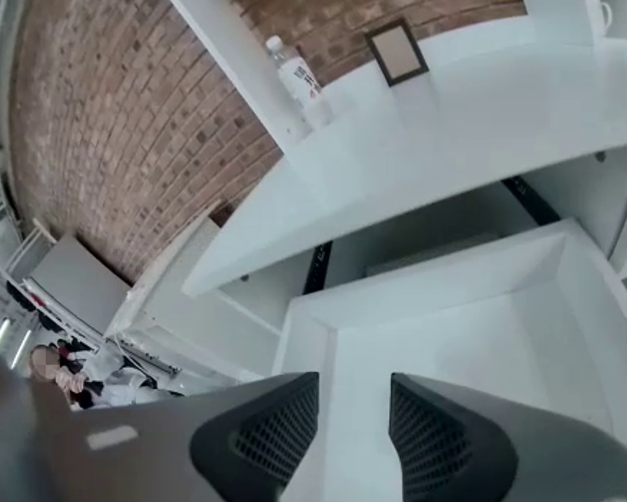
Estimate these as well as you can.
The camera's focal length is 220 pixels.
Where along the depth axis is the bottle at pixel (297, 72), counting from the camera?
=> 381 millimetres
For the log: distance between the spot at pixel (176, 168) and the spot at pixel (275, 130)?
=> 708 millimetres
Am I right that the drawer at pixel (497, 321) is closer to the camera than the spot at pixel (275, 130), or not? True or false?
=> true
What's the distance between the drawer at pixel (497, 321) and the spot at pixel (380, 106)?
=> 358 millimetres
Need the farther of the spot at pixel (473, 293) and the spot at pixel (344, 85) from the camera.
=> the spot at pixel (344, 85)
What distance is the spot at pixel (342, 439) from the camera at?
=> 195 millimetres
